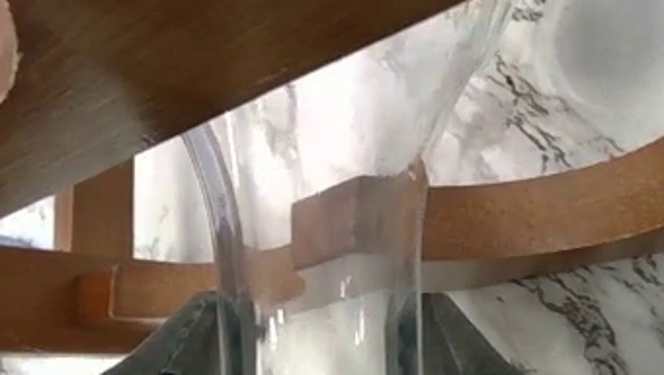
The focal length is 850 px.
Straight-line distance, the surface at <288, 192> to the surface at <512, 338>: 8.4 cm.
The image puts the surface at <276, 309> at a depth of 12.4 cm.
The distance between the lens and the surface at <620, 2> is 17.8 cm.
